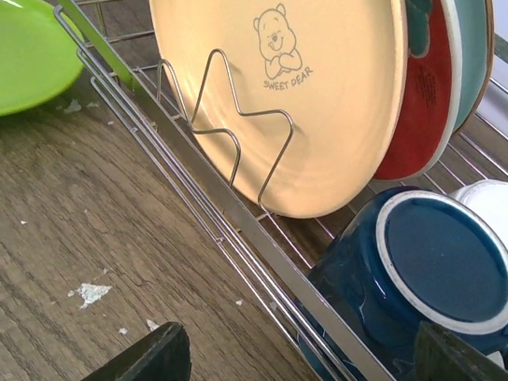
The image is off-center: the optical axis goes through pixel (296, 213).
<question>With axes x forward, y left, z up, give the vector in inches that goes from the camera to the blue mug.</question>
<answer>(5.9, -1.9, -0.7)</answer>
